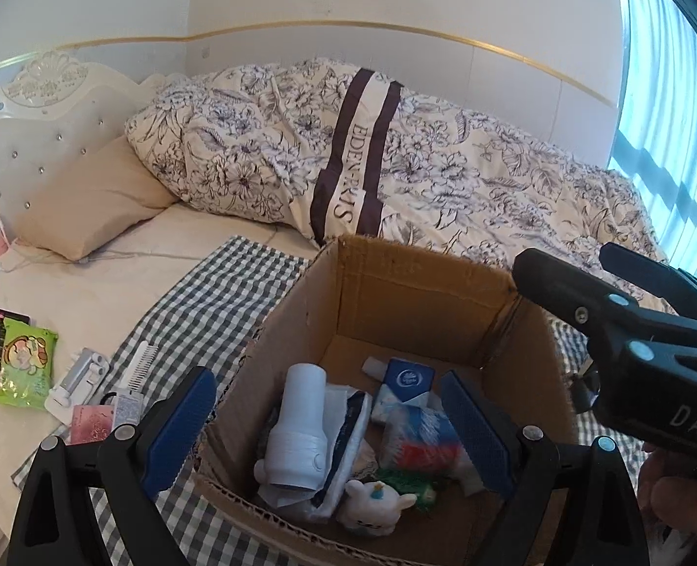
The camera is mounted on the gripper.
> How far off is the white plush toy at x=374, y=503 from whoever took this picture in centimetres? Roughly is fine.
approx. 18 cm
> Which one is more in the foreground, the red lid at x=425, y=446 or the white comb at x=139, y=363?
the red lid
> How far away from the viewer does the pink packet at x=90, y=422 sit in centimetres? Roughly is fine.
approx. 21 cm
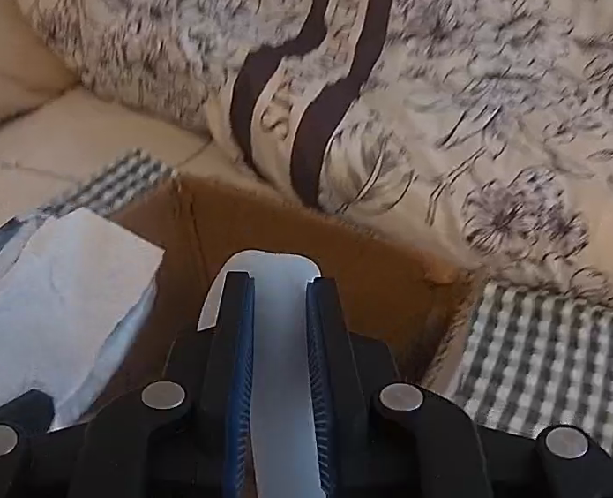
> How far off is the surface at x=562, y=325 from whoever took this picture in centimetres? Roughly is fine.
approx. 43 cm
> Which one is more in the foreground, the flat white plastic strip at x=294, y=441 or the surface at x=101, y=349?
the flat white plastic strip at x=294, y=441
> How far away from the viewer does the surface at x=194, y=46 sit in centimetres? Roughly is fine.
approx. 58 cm
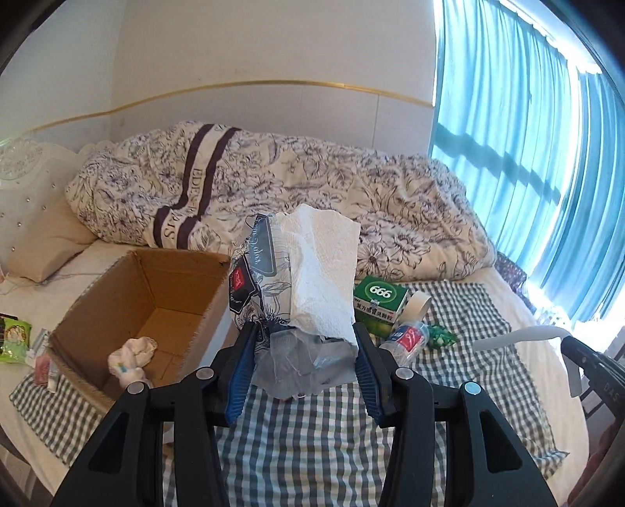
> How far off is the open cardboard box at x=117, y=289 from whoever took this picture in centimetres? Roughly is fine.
approx. 33 cm
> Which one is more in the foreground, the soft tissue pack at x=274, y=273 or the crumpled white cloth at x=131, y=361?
the soft tissue pack
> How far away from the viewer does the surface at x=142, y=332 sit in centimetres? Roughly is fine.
approx. 39 cm
